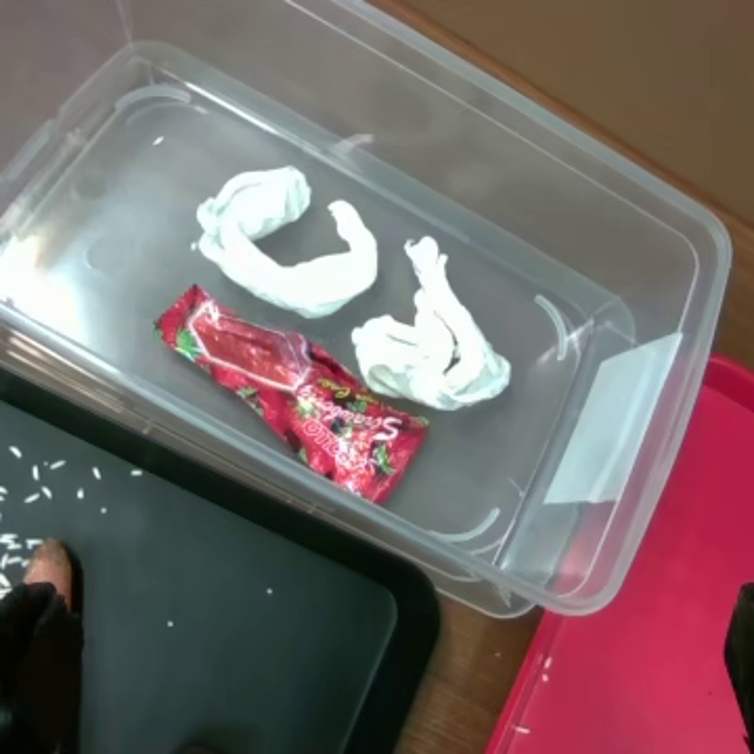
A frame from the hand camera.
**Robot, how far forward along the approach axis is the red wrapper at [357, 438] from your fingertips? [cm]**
20.6 cm or so.

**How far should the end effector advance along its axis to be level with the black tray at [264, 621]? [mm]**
Something like 156 mm.

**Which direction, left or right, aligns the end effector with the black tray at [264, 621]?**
Left, I think.

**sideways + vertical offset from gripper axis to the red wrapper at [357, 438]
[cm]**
It's 2.1 cm to the left and 9.5 cm down in the gripper's frame.

